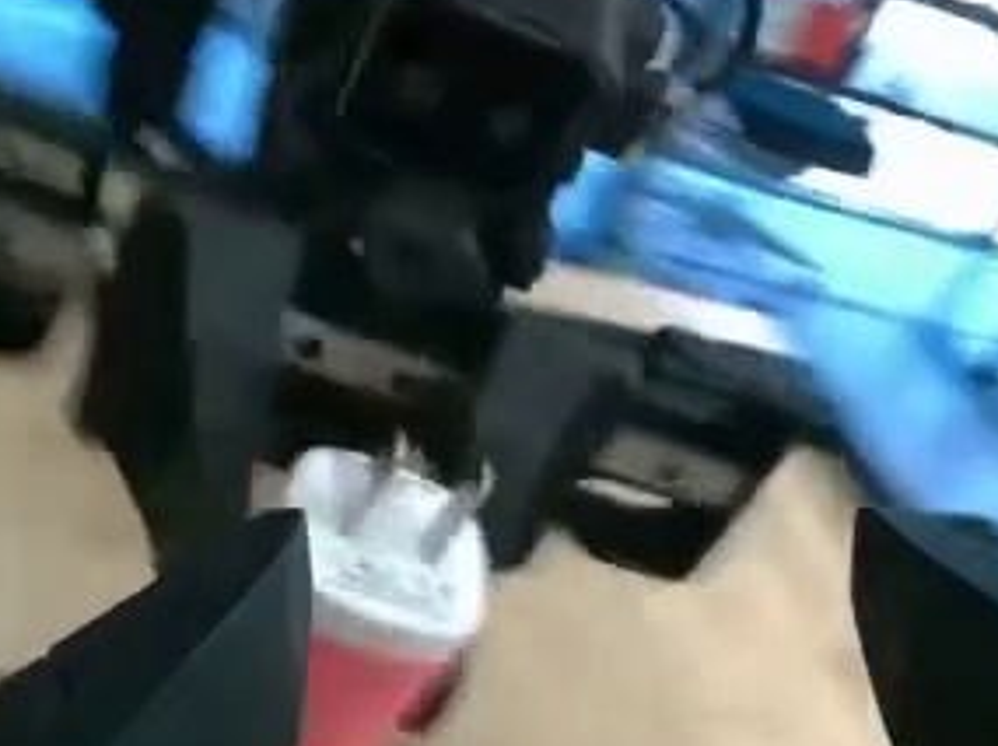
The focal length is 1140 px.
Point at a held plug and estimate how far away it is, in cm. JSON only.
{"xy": [376, 597], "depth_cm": 14.4}
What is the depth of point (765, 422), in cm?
23.5
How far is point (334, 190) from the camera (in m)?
0.219
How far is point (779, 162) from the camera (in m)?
3.047
